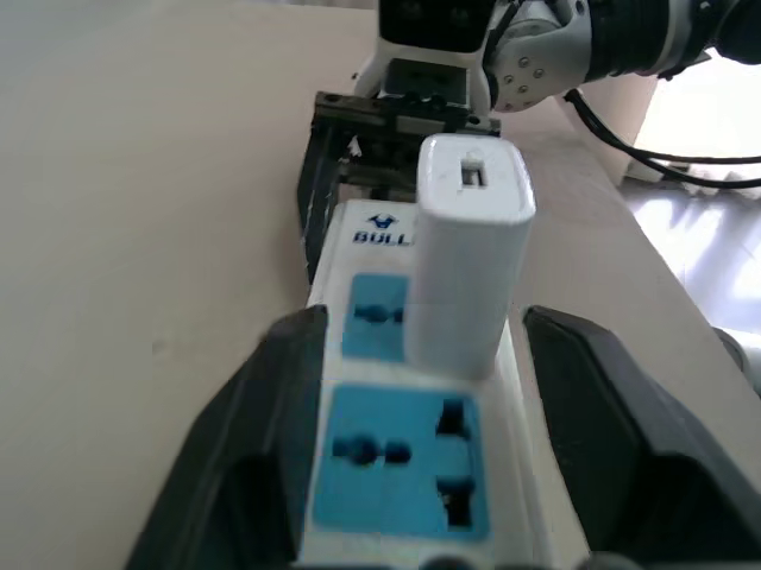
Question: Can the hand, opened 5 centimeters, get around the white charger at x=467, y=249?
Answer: Yep.

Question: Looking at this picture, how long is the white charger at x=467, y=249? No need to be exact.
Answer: 6 centimeters.

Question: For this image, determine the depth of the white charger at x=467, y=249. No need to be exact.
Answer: 10 centimeters.

